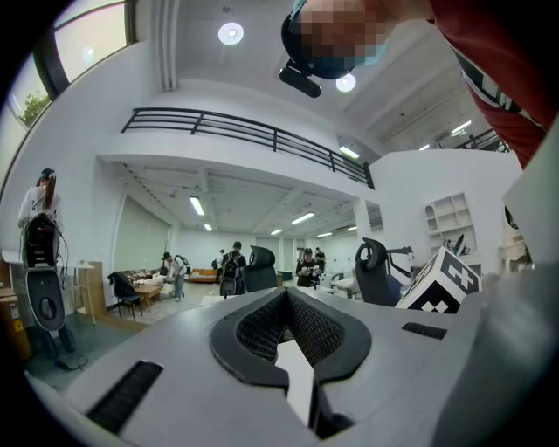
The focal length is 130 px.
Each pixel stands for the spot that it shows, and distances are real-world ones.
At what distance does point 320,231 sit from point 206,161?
6.238 metres

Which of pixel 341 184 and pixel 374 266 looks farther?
pixel 341 184

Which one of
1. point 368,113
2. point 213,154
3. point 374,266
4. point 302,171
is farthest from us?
point 368,113

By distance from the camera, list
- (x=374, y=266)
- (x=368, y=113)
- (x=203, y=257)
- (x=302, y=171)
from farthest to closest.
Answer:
1. (x=203, y=257)
2. (x=368, y=113)
3. (x=302, y=171)
4. (x=374, y=266)

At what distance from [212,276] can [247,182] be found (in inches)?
180.09

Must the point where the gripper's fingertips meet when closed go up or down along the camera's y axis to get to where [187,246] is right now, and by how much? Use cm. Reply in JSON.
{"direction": "down", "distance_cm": 102.3}

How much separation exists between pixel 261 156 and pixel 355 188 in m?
2.240

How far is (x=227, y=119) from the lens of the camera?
2079 millimetres

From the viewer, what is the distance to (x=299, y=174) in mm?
2199

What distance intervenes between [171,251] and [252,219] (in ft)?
12.373

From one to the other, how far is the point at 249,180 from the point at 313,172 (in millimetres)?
1254

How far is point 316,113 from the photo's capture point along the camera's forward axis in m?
3.113

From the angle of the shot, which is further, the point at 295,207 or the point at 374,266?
the point at 295,207

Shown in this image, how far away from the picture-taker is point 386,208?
2.957 meters

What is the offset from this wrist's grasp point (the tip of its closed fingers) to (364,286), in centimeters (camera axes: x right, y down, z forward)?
(35.2, 23.1, 38.3)

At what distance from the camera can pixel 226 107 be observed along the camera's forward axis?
87.84 inches

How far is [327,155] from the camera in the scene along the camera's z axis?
2.945 meters

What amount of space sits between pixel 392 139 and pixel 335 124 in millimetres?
3748

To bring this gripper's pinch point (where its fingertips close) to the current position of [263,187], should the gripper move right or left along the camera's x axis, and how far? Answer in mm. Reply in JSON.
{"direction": "left", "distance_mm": 430}

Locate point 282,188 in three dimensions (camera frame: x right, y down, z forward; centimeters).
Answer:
(-0.6, -75.2, 283.1)

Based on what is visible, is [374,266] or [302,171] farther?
[302,171]

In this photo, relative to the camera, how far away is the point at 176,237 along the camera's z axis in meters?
4.890

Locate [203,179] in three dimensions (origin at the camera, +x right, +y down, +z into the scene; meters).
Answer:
(-1.440, -0.787, 2.136)

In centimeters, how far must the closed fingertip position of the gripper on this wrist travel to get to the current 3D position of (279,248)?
705.4

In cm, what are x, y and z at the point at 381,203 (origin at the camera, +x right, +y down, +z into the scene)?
(269.6, -51.0, 311.3)

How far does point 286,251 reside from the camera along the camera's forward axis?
7119 mm

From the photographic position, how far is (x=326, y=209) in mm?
4137
